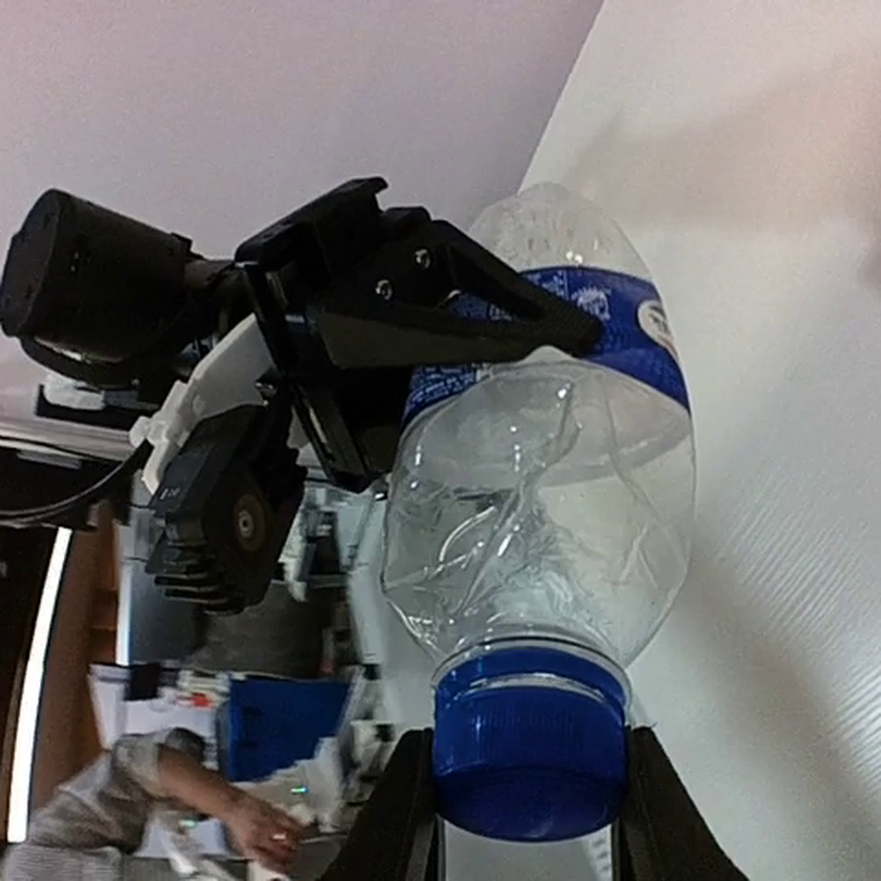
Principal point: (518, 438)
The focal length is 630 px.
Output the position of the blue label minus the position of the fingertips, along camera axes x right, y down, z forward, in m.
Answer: 0.031, -0.077, 0.075
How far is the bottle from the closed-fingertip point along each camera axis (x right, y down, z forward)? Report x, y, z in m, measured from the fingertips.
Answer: 0.004, -0.043, 0.039
